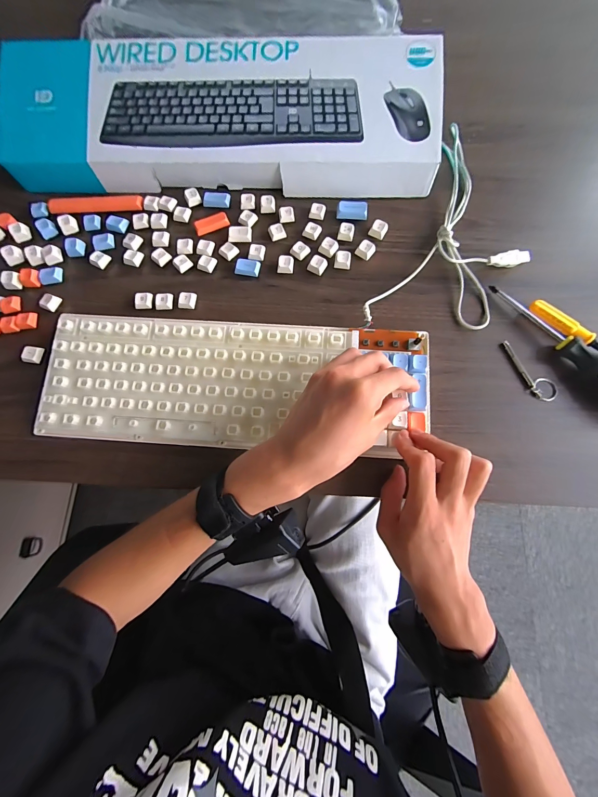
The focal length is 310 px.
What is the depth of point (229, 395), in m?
0.30
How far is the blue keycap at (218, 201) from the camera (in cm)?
38.8
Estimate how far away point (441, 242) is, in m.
0.34
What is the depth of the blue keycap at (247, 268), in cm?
36.4
